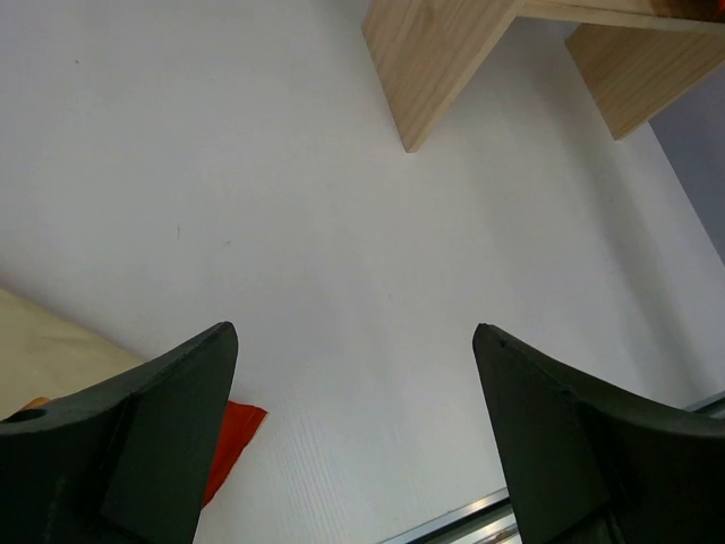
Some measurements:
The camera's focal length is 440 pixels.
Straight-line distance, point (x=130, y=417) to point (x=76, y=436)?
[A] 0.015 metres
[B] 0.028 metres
A
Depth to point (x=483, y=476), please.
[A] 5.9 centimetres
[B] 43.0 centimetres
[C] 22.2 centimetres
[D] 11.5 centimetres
B
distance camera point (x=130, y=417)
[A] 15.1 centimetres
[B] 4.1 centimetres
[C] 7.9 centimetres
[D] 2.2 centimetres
C
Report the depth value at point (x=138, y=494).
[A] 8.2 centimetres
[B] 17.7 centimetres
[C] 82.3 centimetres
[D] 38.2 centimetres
A
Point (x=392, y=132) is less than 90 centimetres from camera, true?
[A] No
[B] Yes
B
